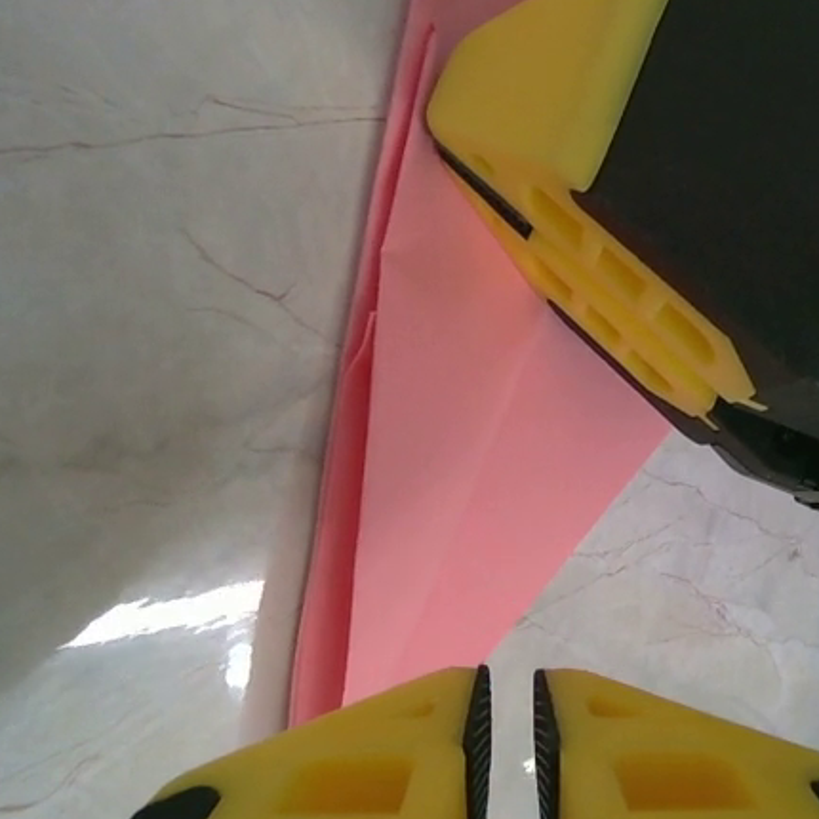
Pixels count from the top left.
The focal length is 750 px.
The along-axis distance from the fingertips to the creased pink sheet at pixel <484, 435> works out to 6 centimeters.
